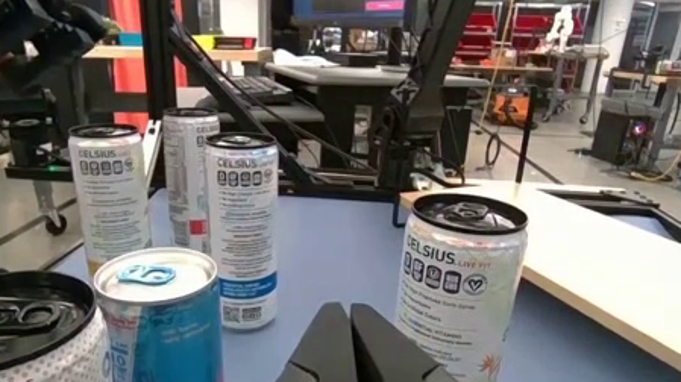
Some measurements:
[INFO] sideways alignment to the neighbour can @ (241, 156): 6cm to the left.
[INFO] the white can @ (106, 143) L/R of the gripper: Left.
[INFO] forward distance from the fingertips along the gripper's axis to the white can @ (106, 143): 30cm.
